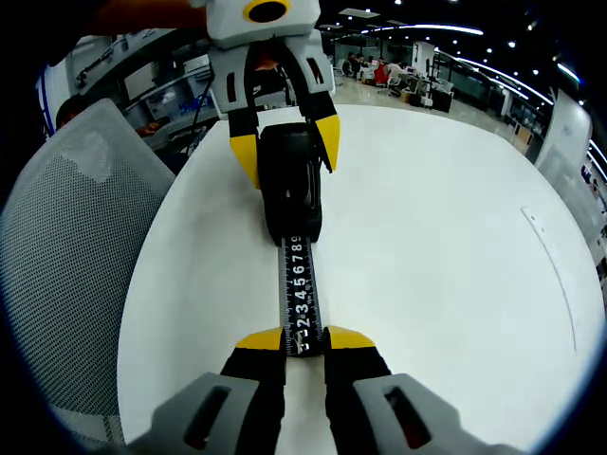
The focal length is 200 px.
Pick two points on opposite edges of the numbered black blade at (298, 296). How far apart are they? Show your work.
Physical size ≈ 2.3 cm
Edge pixels: (281, 299), (316, 294)
Apparent size = √((316 − 281)² + (299 − 294)²) = 35 px
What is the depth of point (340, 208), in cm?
20.0
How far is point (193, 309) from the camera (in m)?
0.136
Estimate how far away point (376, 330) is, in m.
0.123
